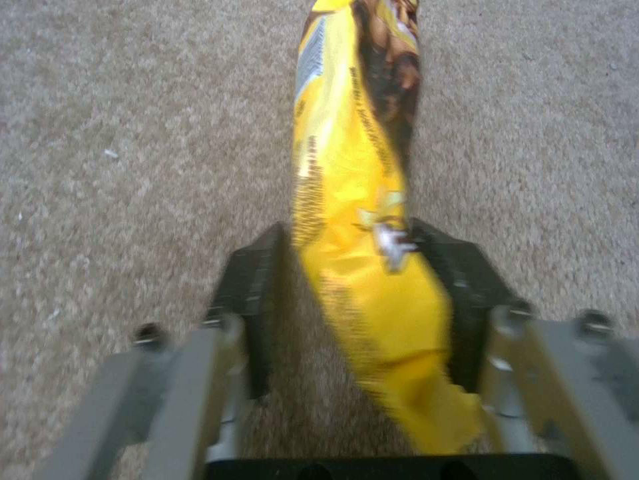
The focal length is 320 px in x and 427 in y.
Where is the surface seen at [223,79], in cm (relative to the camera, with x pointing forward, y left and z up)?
(16.6, 5.0, 6.3)

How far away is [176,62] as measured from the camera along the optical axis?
16.7 centimetres

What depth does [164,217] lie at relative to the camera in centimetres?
13.4

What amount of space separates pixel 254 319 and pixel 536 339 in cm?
6.6

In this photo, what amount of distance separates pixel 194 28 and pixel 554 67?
8.59 inches

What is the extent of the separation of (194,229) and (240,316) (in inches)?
2.43

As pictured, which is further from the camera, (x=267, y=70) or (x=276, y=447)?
(x=267, y=70)

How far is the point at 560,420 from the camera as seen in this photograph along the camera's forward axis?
6.3 cm

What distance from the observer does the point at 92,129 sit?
0.14 m

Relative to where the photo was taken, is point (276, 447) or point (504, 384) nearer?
point (504, 384)

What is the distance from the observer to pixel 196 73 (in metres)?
0.17

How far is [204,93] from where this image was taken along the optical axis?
6.35 inches

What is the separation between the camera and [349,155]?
0.368 feet

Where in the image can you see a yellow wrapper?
(360, 220)

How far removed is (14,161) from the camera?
0.440ft

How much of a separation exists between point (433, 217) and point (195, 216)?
105 mm

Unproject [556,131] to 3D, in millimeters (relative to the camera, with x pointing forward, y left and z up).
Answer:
(179, -132, 47)
